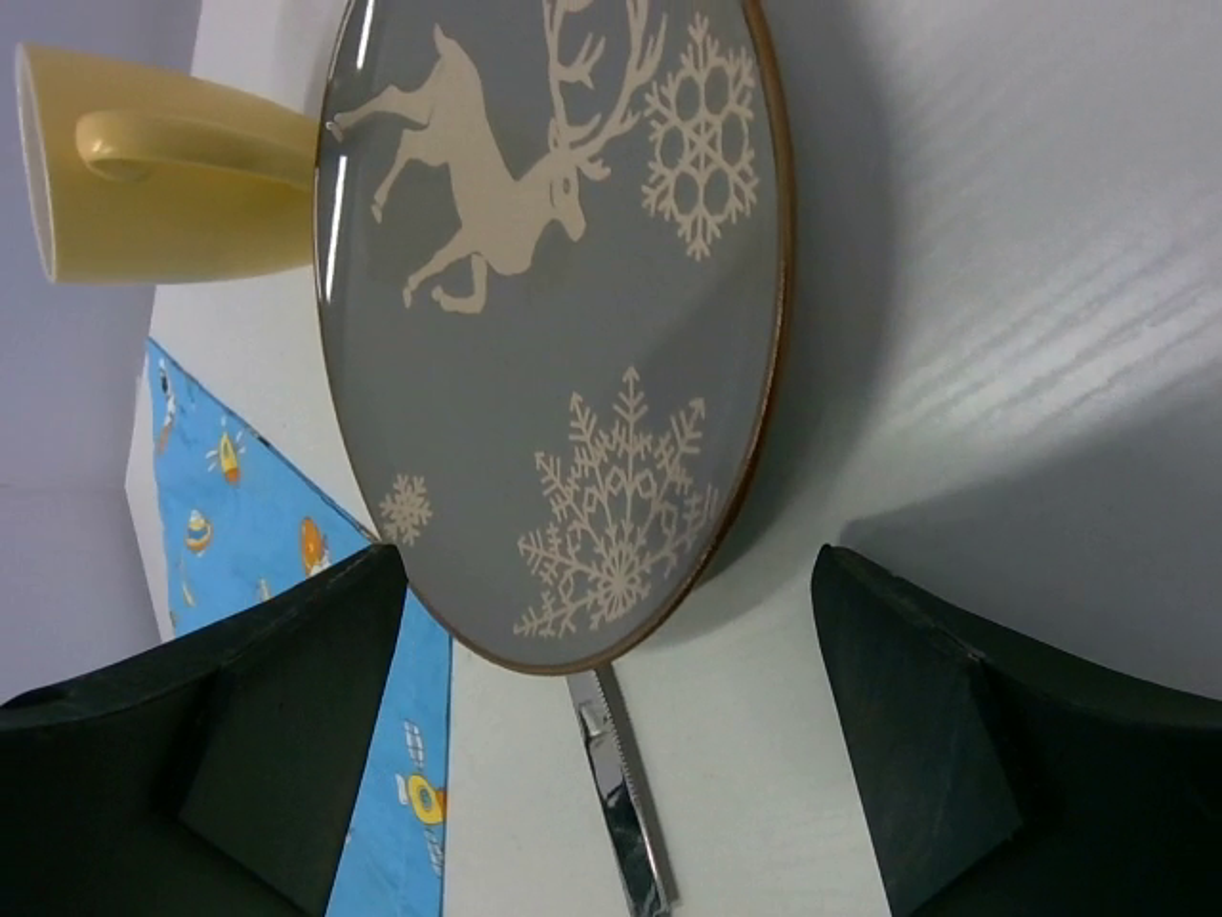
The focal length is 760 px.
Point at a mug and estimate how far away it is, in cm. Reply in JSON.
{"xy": [167, 176], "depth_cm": 25.2}
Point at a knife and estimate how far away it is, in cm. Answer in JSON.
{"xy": [600, 707], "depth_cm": 21.2}
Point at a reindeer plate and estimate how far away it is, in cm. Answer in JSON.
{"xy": [554, 214], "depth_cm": 19.0}
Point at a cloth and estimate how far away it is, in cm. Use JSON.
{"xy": [249, 526], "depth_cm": 47.7}
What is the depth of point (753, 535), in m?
0.16
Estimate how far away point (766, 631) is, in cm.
16.5
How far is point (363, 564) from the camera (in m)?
0.13
